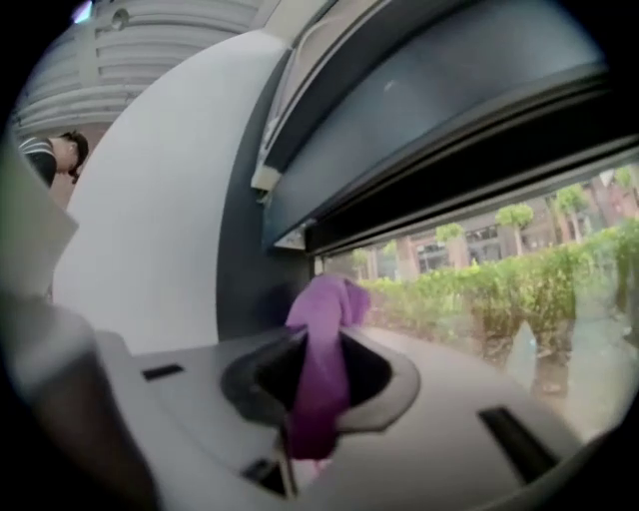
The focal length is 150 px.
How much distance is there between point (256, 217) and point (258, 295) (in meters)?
0.086

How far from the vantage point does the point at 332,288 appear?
0.387 feet

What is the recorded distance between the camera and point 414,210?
0.256 feet

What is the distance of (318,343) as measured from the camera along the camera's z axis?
94 millimetres

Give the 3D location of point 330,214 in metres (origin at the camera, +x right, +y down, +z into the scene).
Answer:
(0.009, -0.038, 0.143)

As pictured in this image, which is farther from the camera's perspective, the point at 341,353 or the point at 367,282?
the point at 367,282

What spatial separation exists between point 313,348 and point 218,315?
0.332 feet

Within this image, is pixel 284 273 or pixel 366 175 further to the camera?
pixel 284 273

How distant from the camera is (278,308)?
6.24 inches

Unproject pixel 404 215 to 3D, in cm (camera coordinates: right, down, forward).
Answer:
(5.1, -2.3, 8.4)

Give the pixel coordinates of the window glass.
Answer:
(478, 289)

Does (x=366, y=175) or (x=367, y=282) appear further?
(x=367, y=282)

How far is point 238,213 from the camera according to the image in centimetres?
14.8

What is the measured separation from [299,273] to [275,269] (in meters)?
0.030

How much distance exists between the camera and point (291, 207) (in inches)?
3.98

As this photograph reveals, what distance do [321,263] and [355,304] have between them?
8.3 centimetres

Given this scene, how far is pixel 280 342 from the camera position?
0.250 ft

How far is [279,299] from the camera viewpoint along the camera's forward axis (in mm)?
161
